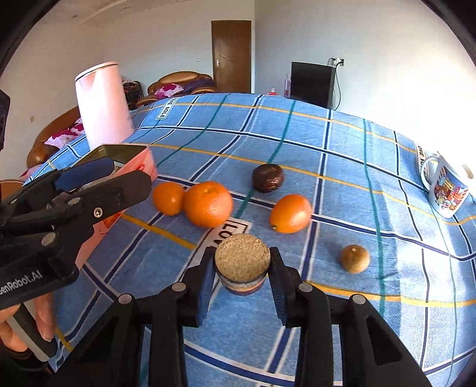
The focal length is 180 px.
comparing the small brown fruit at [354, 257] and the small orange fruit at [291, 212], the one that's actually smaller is the small brown fruit.
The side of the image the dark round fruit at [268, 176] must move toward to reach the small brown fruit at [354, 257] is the right.
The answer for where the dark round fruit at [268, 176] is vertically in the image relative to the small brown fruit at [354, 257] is up.
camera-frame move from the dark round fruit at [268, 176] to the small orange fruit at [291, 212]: 13 mm right, 38 mm down and 47 mm back
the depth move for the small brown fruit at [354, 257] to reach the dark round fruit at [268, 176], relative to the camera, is farther
